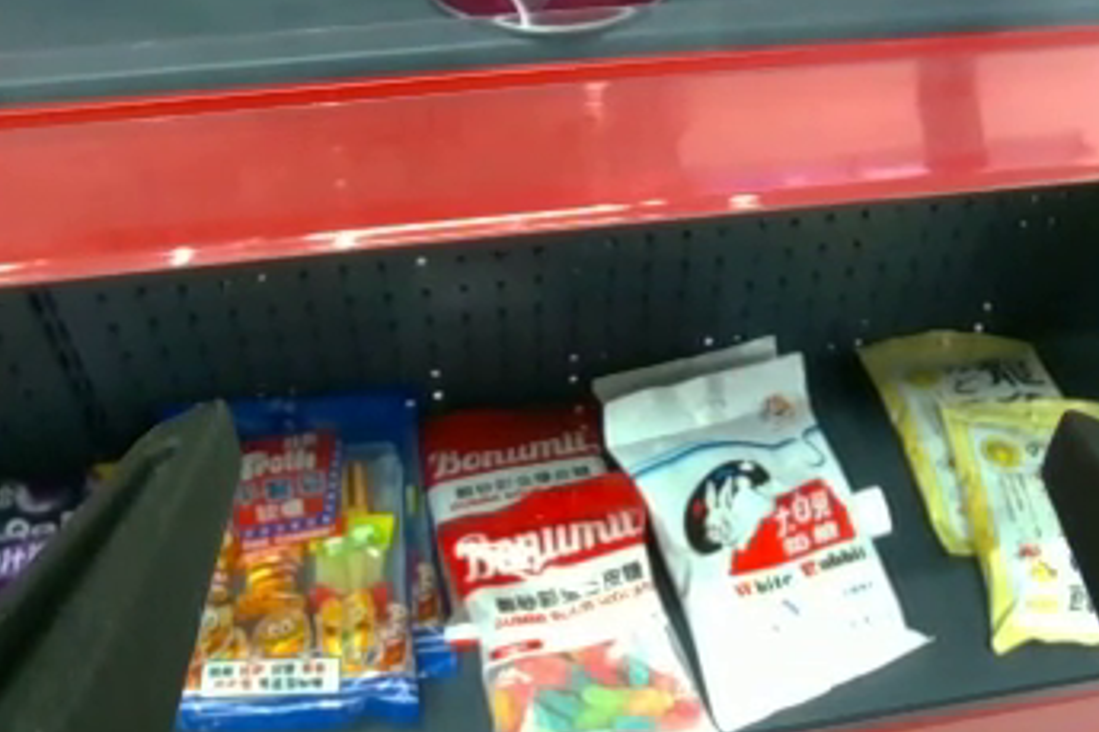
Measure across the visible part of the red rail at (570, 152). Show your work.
Actual size ≈ 3.8 cm
Edge pixels: (564, 68), (577, 227)
Size in the image = √((577 - 564)² + (227 - 68)²) = 160 px
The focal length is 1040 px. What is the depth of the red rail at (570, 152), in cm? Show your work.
Depth = focal length · actual size / size in the image = 1040 · 3.8 / 160 = 24.7 cm
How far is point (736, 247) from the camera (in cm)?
69.6
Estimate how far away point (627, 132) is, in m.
0.26
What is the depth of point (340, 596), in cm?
60.7
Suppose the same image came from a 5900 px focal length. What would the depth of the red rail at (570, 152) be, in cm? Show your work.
Depth = focal length · actual size / size in the image = 5900 · 3.8 / 160 = 140.1 cm
